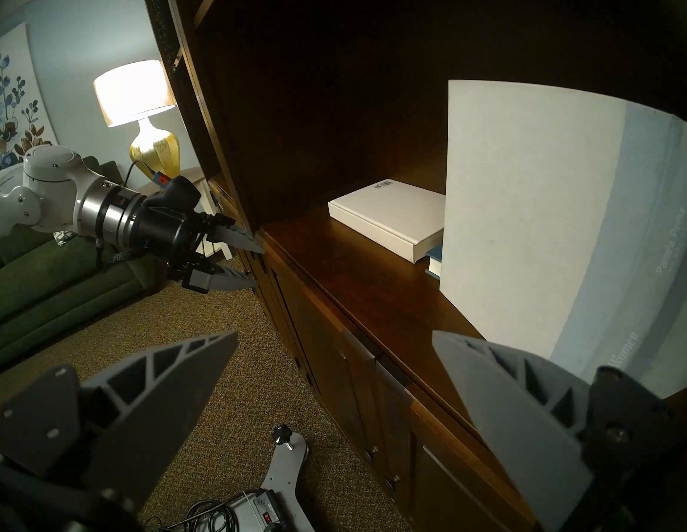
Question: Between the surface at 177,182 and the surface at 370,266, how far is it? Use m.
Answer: 0.280 m

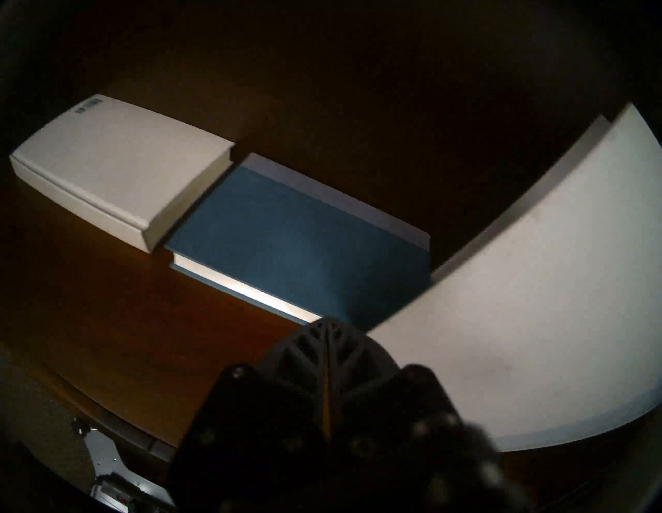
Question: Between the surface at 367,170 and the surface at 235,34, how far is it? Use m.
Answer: 0.186 m

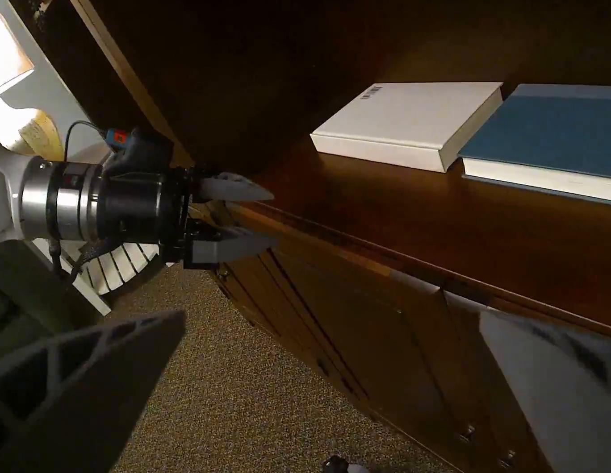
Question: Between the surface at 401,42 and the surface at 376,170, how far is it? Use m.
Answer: 0.207 m

